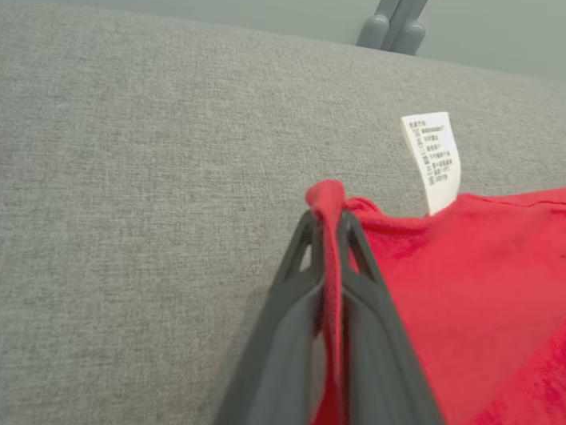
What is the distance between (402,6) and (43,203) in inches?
22.37

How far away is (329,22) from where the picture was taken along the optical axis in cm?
56.2

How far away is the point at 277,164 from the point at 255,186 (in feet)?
0.06

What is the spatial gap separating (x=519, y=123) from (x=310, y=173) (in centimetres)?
18.2

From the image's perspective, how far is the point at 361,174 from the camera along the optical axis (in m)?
0.20

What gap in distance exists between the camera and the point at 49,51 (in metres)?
0.20

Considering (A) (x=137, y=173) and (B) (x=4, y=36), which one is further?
(B) (x=4, y=36)

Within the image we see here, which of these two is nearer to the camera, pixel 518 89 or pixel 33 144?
pixel 33 144

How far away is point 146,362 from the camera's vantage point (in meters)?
0.13

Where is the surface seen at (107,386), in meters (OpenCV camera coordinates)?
(-0.054, 0.054, 0.125)

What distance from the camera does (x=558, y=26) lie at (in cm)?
59.5

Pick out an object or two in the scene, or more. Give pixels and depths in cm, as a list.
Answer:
- red cloth (564,326): 16.6 cm

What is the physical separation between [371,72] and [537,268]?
16.3 cm

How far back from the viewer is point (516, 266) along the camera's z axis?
0.17 m

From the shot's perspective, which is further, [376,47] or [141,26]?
[376,47]

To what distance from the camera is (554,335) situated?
0.534 feet

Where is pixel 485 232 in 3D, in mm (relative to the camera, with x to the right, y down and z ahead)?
(98, 10, 181)

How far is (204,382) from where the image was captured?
13.1 centimetres
